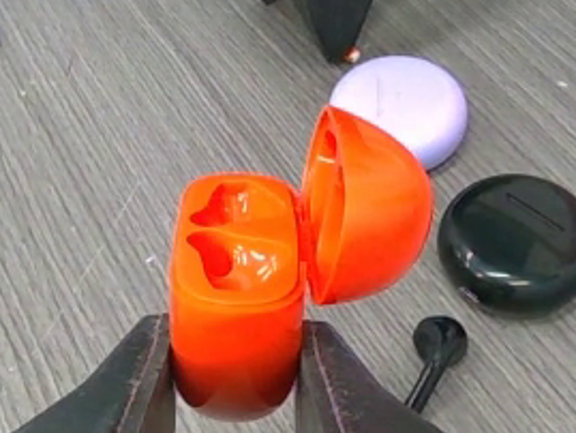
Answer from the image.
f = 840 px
how far between the surface at 305,127 and the surface at 536,346
Give it in inches.
4.6
how far between the surface at 285,335 and the surface at 294,239
Give it in inches.
0.6
how far between the surface at 446,406 and the surface at 50,288
Give it in inches.
5.4
I'd like the distance from the camera to the surface at 305,127. Give it in inches.
12.6
Is the surface at 446,406 less than 7 inches from the camera? Return a boolean.
False
